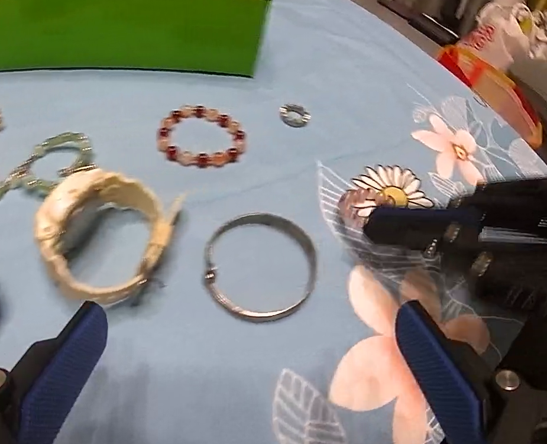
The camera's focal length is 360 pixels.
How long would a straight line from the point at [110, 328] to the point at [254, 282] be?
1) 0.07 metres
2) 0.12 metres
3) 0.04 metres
1) 0.07 metres
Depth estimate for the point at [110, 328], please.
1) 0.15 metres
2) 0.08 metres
1) 0.15 metres
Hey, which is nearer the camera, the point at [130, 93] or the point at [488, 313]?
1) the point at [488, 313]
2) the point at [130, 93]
1) the point at [488, 313]
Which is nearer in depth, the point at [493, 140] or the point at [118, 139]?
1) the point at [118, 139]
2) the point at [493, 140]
1) the point at [118, 139]
